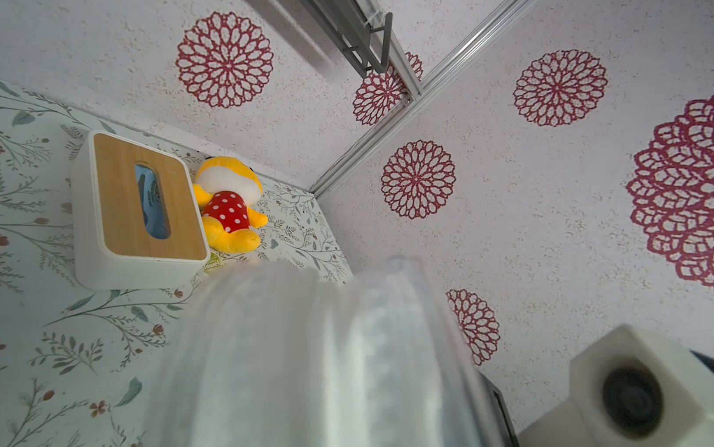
- pixel (510, 193) z distance from camera: 71 centimeters
- pixel (81, 363) z distance from camera: 26 centimeters
- lens-to-pixel (320, 231) distance: 78 centimeters
- pixel (141, 419) camera range: 27 centimeters
- camera-to-pixel (677, 414) distance: 8 centimeters
